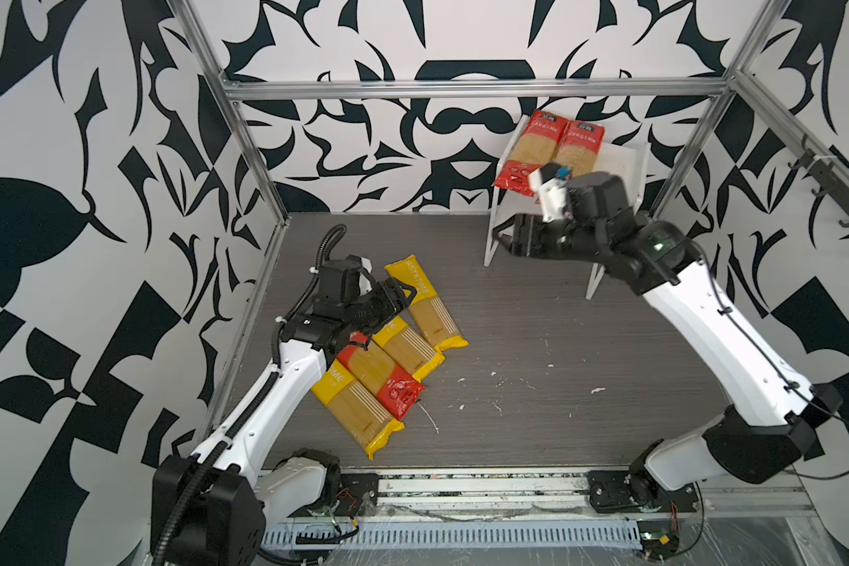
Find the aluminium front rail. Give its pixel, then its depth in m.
(560, 494), 0.766 m
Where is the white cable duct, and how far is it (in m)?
(458, 534), 0.719 m
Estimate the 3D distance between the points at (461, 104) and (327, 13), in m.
0.360
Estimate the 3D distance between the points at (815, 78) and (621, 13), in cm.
38.6
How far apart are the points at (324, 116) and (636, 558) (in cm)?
115.5
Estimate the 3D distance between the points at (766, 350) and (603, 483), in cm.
47.8
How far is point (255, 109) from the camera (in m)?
1.010
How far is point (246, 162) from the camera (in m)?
1.096
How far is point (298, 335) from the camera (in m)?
0.560
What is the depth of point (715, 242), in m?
1.015
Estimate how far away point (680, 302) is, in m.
0.445
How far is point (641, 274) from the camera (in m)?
0.466
